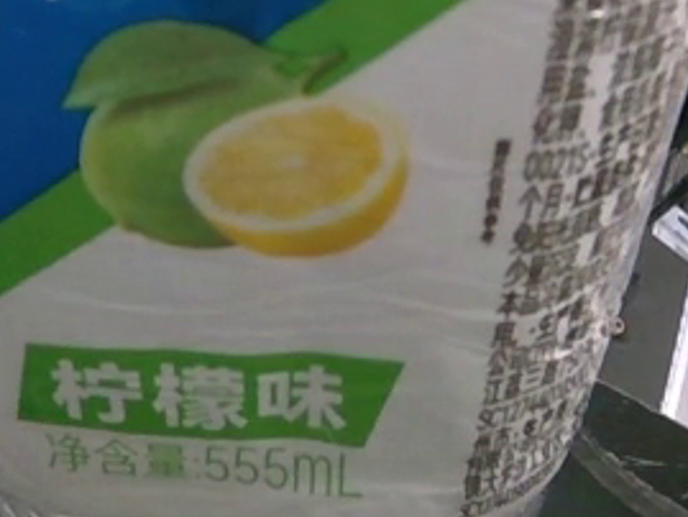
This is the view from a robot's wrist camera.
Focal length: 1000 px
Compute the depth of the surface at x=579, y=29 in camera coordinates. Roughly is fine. 6 cm.
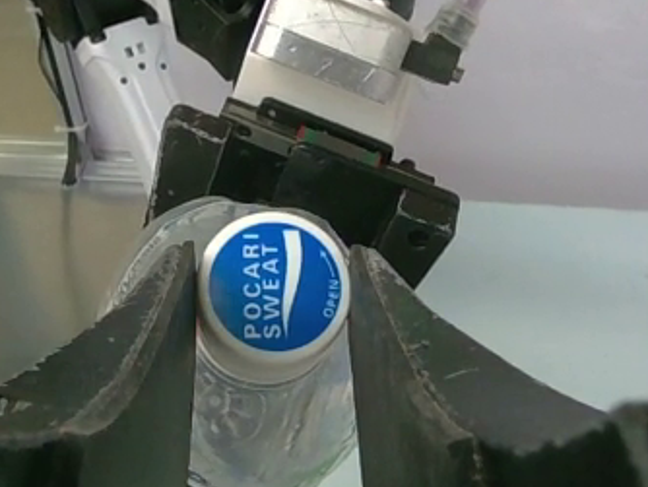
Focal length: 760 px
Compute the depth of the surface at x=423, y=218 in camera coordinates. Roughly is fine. 26 cm.
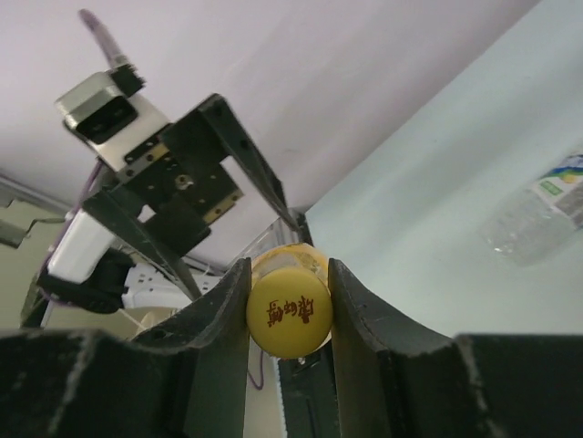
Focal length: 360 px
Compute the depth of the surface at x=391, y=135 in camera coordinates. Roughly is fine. 77 cm.
